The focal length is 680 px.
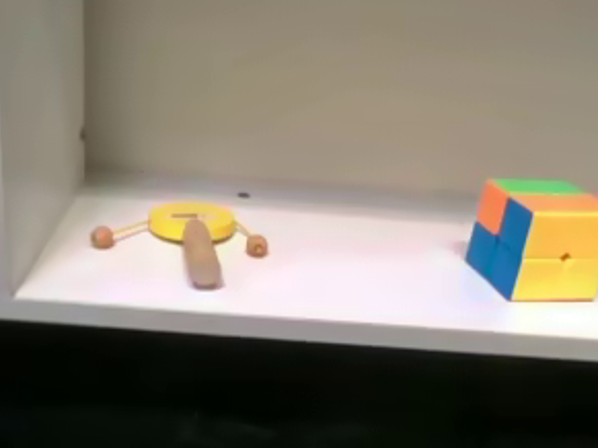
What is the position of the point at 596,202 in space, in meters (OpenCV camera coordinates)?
(0.154, -0.010, 0.371)

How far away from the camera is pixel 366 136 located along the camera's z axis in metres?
0.487

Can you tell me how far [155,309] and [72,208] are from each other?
0.130m

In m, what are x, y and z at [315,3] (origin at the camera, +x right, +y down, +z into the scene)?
(0.009, -0.141, 0.450)

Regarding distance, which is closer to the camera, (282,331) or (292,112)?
(282,331)

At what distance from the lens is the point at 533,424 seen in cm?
41.2

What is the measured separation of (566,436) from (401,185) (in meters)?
0.201

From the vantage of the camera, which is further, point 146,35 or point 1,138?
point 146,35

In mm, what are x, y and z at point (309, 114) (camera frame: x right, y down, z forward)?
(5, -75, 477)

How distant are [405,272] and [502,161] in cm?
17.0

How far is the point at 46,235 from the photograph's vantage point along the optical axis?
13.81 inches

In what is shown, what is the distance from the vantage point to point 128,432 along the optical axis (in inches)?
14.11

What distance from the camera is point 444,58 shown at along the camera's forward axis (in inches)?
18.61

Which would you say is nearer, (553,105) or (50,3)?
(50,3)

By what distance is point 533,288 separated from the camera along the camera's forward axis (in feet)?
1.190

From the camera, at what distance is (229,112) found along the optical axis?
471mm

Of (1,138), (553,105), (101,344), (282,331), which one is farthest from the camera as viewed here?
(553,105)

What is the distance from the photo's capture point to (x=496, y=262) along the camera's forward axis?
1.232ft

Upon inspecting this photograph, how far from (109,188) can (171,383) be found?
136 millimetres

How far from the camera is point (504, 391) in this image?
442 millimetres

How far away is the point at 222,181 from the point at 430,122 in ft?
0.493

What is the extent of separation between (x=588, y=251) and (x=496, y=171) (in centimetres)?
15.7

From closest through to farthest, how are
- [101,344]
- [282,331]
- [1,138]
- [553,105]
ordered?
[1,138] < [282,331] < [101,344] < [553,105]
